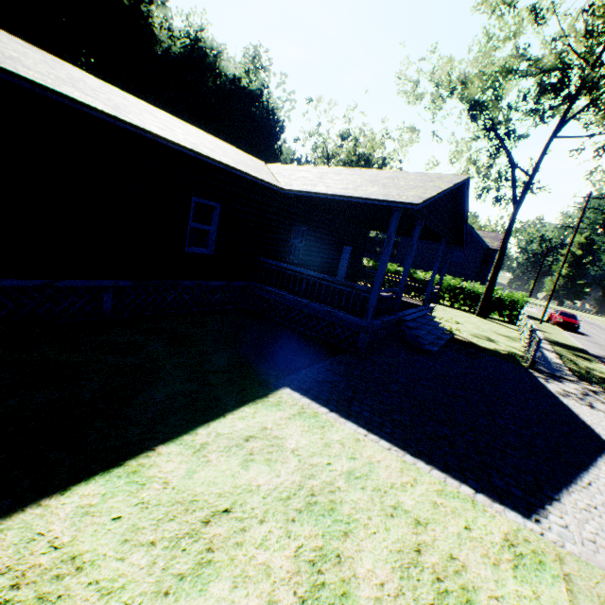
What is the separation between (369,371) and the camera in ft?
26.7

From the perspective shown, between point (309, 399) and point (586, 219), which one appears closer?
point (309, 399)

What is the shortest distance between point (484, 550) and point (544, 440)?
167 inches

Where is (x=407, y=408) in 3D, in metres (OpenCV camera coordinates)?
(2.27, 2.29, 6.51)

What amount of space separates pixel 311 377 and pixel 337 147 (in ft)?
175

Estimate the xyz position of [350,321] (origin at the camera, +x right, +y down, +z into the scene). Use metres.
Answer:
(1.48, 0.60, 9.36)

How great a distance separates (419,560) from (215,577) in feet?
6.96

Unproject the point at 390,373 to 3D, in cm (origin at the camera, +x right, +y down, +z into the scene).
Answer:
(242, 195, 828)

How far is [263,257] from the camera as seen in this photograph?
11.8 metres

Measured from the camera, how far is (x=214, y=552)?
2.87 m

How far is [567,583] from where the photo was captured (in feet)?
10.8

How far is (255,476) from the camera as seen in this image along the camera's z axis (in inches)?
152

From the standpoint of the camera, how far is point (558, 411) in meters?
8.14

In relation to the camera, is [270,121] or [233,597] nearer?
[233,597]

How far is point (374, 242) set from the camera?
45406 mm

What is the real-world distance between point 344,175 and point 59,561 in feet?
42.1

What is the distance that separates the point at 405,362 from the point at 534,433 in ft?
11.6

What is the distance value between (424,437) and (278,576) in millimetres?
3724

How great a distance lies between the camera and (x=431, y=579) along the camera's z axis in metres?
3.05

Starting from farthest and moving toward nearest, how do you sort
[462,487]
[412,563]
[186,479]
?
[462,487] > [186,479] > [412,563]

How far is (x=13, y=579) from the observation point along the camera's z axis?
2365 mm

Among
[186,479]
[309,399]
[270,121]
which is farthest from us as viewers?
[270,121]

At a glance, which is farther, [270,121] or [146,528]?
[270,121]
